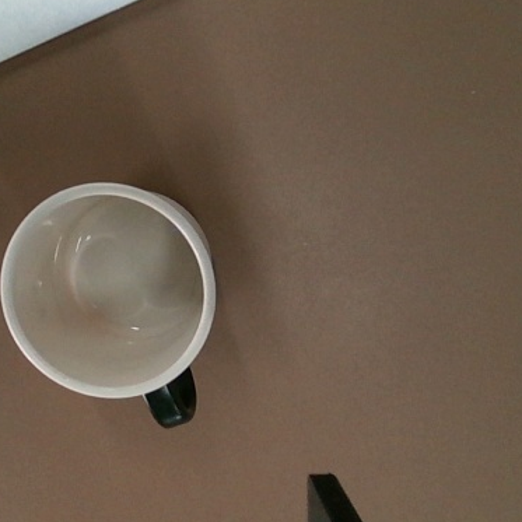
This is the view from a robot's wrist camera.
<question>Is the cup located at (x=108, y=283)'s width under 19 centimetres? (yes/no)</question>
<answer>yes</answer>
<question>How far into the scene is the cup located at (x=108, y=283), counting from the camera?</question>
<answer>~32.0 centimetres</answer>
